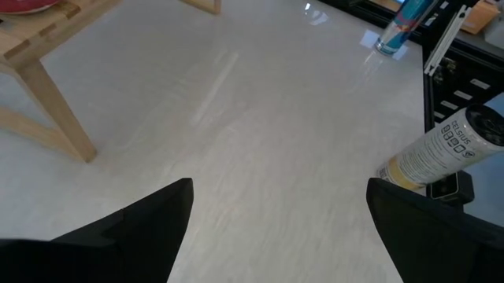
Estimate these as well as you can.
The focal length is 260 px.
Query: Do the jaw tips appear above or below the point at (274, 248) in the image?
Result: above
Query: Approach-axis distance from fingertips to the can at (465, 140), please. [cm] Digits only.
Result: 15.6
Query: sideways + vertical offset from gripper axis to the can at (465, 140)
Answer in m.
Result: 0.212 right, 0.032 down
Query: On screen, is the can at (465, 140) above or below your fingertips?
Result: above
